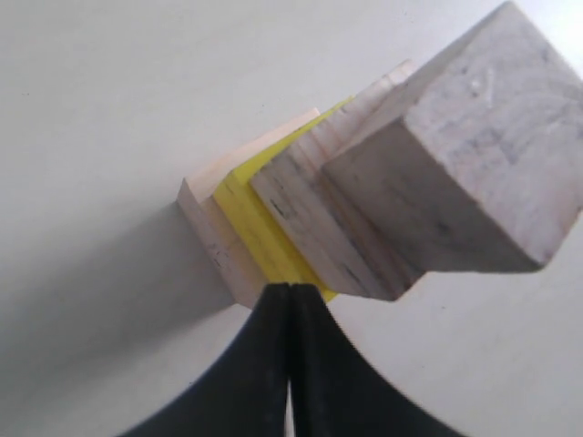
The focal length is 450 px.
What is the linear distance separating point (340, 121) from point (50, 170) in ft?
0.698

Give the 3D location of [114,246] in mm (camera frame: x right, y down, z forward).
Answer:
(-106, 29, 271)

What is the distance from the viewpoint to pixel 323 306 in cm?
10.2

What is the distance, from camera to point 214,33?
12.14 inches

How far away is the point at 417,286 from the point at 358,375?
268 mm

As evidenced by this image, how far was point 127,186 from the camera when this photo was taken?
0.278 m

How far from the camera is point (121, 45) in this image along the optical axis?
288 millimetres

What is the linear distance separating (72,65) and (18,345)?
166mm

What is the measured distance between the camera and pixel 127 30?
291 mm

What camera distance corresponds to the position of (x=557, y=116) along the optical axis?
8.7 centimetres

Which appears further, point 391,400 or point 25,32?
point 25,32

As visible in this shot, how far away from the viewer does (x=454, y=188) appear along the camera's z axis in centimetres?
7.9

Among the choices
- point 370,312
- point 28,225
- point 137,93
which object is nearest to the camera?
point 28,225

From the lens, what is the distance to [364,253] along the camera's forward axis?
0.114 metres

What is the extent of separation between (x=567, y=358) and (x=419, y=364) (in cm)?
13.5

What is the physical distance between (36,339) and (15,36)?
0.178 m

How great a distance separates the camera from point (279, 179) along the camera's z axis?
13.1cm

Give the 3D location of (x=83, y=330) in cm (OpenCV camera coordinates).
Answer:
(-11.9, 7.6, 26.0)

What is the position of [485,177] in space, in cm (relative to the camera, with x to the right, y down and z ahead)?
(3.4, -0.4, 8.0)

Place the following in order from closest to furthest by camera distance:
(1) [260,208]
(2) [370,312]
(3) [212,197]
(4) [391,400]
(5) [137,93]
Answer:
(4) [391,400] → (1) [260,208] → (3) [212,197] → (5) [137,93] → (2) [370,312]

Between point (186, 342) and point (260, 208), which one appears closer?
point (260, 208)

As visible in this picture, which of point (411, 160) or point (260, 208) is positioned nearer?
point (411, 160)

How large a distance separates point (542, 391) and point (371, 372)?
0.347 meters
